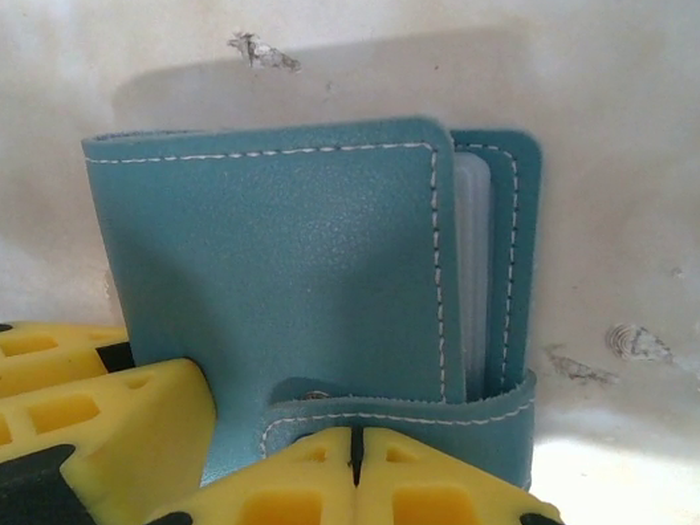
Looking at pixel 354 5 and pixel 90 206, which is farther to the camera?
pixel 90 206

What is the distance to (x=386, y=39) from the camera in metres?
0.08

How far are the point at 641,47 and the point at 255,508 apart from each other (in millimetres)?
83

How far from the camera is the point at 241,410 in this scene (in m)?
0.10

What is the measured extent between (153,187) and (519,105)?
0.06 m

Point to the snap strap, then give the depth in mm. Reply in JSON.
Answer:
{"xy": [395, 410], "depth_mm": 88}

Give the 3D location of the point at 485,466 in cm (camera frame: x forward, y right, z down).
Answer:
(8.9, 2.3, 3.5)

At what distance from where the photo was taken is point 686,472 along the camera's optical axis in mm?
92

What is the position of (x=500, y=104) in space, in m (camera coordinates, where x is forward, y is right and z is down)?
(0.081, 0.024, -0.025)

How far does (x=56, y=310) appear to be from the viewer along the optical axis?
0.446 ft

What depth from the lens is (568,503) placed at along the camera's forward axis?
0.10 metres

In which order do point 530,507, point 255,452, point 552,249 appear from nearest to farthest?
point 530,507 < point 552,249 < point 255,452

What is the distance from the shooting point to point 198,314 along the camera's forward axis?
0.10 m

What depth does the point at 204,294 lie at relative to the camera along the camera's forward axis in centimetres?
9.5

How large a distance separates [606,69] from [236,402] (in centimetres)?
8.7

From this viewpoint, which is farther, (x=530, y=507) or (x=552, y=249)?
(x=552, y=249)

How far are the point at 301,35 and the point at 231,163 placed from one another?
0.03 metres

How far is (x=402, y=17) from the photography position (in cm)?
8.2
